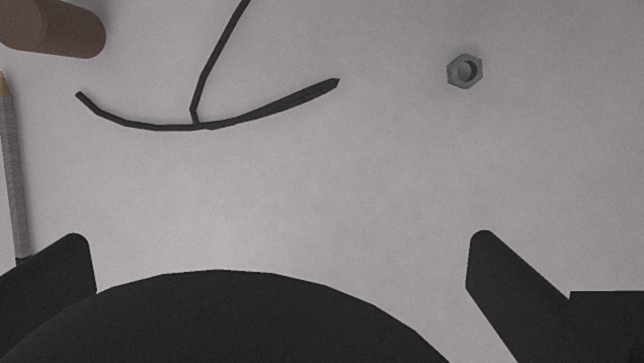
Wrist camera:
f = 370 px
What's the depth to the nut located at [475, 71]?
0.198 m.

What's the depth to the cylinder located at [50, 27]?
0.158 m.

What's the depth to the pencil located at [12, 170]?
0.210 m.

